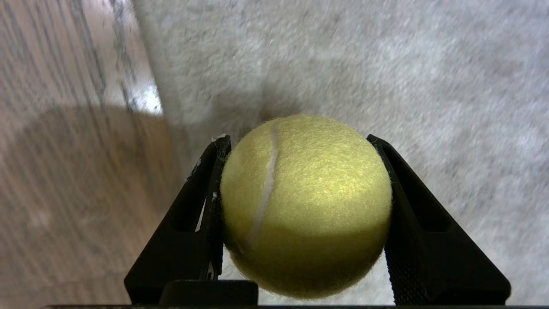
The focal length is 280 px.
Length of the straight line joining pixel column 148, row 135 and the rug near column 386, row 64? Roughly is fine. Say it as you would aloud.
eighteen centimetres
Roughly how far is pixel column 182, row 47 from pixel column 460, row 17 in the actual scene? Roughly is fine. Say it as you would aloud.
twenty centimetres
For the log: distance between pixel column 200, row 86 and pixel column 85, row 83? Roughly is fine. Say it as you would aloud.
seven centimetres
